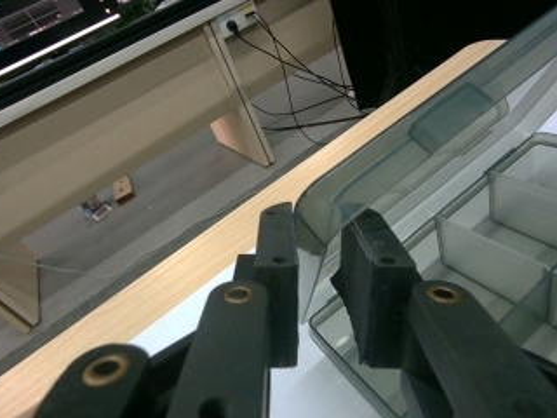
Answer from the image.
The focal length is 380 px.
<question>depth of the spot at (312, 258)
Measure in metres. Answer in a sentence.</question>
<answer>From the viewpoint of this photo, the spot at (312, 258) is 0.102 metres away.</answer>
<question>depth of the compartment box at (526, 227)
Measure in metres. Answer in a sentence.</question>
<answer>From the viewpoint of this photo, the compartment box at (526, 227) is 0.225 metres away.</answer>
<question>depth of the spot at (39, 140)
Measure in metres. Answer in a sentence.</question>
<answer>From the viewpoint of this photo, the spot at (39, 140) is 1.307 metres away.</answer>
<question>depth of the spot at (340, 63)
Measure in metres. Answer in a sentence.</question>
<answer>From the viewpoint of this photo, the spot at (340, 63) is 1.870 metres away.</answer>
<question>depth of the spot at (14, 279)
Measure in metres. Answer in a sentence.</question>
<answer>From the viewpoint of this photo, the spot at (14, 279) is 1.542 metres away.</answer>
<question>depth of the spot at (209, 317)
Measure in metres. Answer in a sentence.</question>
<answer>From the viewpoint of this photo, the spot at (209, 317) is 0.066 metres away.</answer>
